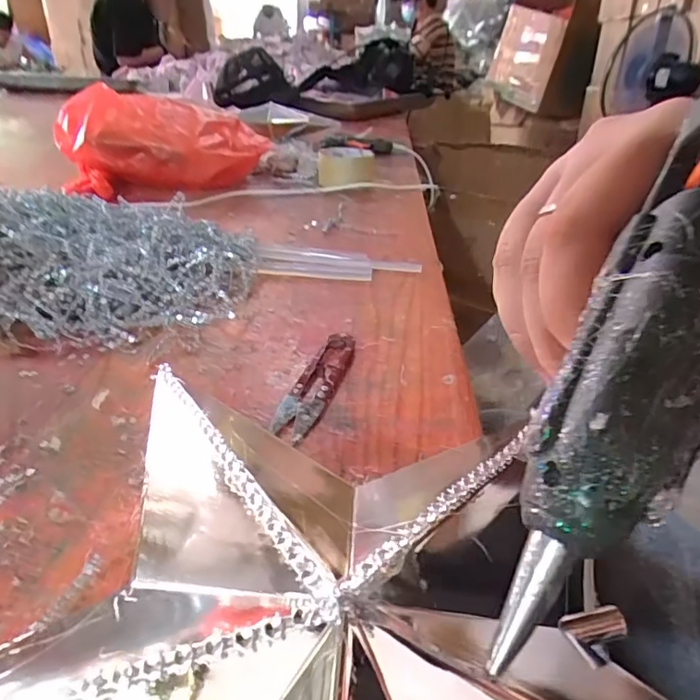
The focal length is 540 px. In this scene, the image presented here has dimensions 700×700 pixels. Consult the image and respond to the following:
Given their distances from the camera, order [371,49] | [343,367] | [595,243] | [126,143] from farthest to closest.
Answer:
[371,49] → [126,143] → [343,367] → [595,243]

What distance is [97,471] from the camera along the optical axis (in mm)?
278

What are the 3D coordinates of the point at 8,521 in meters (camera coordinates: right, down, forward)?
(-0.157, 0.079, 0.247)

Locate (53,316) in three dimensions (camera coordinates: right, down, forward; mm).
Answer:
(-215, -24, 389)

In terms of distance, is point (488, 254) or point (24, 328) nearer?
point (24, 328)

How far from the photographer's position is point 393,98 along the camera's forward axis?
1218mm

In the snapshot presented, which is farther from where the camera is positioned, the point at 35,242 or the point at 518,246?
the point at 35,242

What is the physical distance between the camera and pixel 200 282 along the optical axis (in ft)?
1.468

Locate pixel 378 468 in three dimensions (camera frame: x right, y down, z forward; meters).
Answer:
(0.015, 0.063, 0.285)

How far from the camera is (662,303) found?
0.098 metres

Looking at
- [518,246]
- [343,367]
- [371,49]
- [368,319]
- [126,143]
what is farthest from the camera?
[371,49]

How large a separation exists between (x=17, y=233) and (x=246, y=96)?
890 mm

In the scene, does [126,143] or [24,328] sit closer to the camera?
[24,328]

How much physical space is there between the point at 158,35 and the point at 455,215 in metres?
2.087

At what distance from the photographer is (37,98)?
4.551ft

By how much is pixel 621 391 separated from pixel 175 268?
0.408 metres

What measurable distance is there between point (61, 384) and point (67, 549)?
13.7 cm

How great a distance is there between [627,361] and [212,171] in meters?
0.697

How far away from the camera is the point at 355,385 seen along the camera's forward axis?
1.152ft

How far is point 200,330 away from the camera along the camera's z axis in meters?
0.402

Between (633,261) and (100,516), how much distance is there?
0.804 feet

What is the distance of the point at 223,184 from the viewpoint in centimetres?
73.2

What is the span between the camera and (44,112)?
136.3 centimetres
